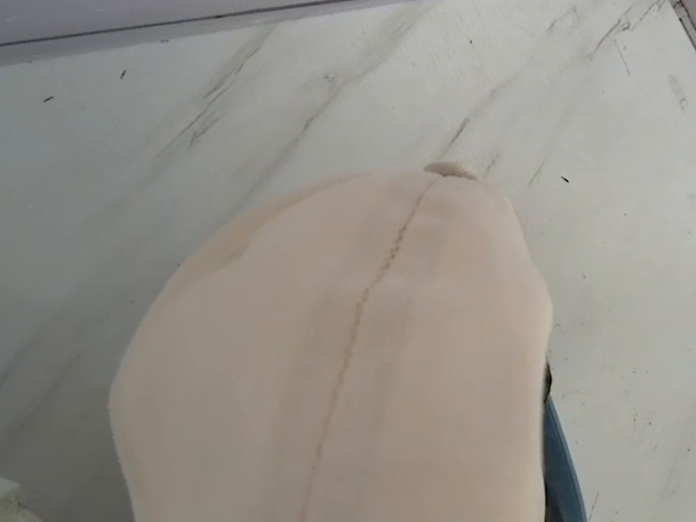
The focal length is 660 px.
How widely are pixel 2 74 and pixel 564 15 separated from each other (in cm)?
43.7

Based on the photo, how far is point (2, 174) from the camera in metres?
0.425

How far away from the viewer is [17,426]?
1.281 feet

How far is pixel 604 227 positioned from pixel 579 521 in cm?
25.2

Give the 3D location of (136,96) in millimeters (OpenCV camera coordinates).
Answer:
(-128, -100, 456)

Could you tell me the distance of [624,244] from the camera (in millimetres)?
520

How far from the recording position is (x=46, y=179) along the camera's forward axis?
0.429 metres

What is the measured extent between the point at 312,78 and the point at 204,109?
7.9 centimetres

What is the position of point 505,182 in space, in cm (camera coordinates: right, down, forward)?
(12.6, -5.9, 50.7)

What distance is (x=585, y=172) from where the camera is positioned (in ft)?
1.741

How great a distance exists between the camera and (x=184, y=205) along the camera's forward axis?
0.443 m

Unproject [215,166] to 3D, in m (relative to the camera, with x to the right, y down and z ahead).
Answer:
(-0.080, -0.059, 0.455)

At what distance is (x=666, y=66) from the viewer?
597mm

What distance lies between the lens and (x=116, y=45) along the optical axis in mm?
466

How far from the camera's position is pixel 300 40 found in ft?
1.630
